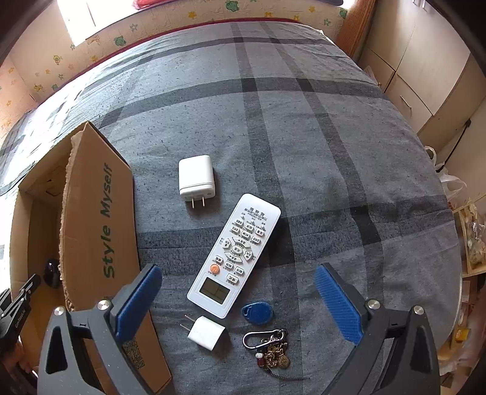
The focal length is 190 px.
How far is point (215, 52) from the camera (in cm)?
37.6
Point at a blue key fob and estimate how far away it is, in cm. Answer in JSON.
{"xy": [258, 313], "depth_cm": 17.3}
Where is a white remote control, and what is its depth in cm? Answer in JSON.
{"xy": [237, 252], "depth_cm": 18.6}
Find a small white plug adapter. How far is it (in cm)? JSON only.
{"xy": [206, 332], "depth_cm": 15.5}
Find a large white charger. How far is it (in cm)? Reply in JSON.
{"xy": [196, 176], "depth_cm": 21.6}
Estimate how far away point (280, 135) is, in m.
0.252
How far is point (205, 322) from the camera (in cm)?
16.4
